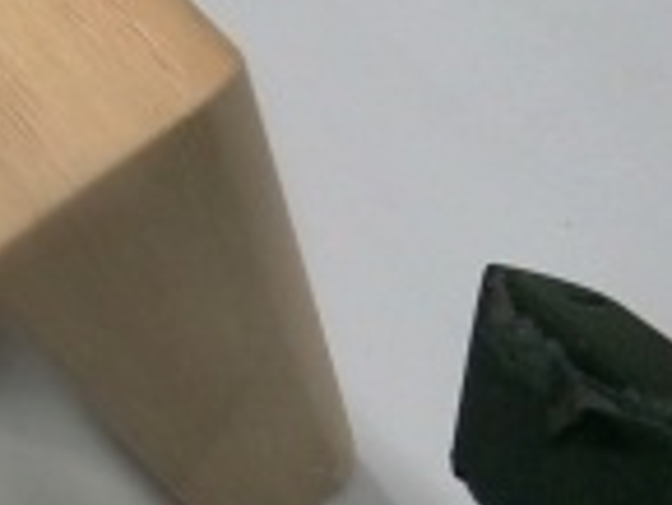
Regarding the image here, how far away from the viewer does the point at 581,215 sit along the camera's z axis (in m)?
0.255

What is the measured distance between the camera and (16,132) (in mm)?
80

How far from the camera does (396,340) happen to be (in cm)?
21.9

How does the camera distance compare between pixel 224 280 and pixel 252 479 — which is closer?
pixel 224 280

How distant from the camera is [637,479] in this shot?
8.2 cm

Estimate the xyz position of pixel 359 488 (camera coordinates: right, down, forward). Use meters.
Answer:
(0.004, 0.045, 0.195)

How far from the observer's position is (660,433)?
0.260 feet

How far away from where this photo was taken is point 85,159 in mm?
79

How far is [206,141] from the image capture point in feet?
0.277

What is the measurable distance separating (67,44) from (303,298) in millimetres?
47

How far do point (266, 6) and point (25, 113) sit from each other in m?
0.211

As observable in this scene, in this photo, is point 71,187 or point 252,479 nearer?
point 71,187

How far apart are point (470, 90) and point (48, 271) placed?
208mm

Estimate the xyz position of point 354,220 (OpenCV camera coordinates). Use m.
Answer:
(0.003, -0.007, 0.239)

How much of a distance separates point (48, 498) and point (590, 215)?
144 millimetres

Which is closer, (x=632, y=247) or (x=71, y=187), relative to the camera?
(x=71, y=187)

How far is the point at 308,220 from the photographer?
0.236m
